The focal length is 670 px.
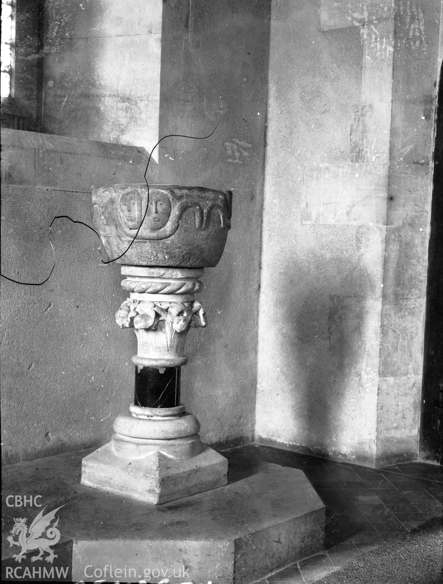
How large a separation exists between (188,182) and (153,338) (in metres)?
1.16

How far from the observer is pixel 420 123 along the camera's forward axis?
12.1ft

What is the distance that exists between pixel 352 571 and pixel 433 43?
2796 millimetres

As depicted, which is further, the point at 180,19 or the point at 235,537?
the point at 180,19

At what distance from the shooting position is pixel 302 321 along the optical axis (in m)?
3.91

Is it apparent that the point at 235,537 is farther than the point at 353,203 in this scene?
No

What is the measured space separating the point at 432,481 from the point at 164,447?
62.1 inches

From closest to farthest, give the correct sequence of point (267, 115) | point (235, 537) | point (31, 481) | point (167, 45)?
1. point (235, 537)
2. point (31, 481)
3. point (167, 45)
4. point (267, 115)

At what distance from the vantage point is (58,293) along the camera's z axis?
10.1 ft

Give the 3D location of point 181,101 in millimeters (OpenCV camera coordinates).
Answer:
(-209, -982, 3469)

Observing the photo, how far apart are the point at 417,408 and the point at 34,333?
7.11 ft

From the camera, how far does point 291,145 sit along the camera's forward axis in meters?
3.91

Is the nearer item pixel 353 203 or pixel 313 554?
pixel 313 554

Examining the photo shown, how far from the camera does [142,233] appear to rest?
8.29 ft

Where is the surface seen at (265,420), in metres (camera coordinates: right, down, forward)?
(0.27, 0.78, 4.07)

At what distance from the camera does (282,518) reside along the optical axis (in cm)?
248

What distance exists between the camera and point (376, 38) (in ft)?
11.8

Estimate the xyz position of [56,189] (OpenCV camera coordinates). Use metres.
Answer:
(-0.74, -0.46, 3.03)

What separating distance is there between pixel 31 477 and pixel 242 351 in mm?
1574

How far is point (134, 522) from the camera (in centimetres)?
235

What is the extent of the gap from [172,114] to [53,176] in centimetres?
75

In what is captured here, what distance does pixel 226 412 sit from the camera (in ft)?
12.8

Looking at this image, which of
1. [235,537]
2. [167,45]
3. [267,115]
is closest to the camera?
[235,537]
